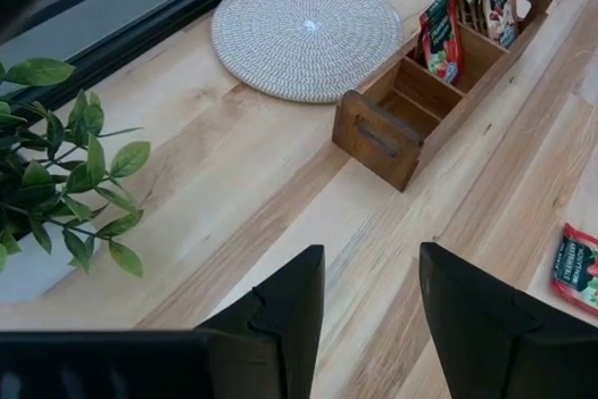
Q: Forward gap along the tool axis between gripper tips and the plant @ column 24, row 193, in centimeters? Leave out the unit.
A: 7.9
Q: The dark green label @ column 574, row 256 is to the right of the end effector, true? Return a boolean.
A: True
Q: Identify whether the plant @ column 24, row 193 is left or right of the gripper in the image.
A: left
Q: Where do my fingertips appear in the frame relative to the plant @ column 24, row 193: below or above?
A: Below
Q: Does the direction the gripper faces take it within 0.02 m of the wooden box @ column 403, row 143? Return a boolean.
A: False
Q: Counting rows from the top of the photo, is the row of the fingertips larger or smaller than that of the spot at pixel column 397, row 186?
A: Larger
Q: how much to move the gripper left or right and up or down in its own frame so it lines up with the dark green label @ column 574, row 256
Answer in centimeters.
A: right: 17.9, down: 9.0
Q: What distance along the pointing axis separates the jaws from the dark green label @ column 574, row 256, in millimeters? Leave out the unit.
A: 166
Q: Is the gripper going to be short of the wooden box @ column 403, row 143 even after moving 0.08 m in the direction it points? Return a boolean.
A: True
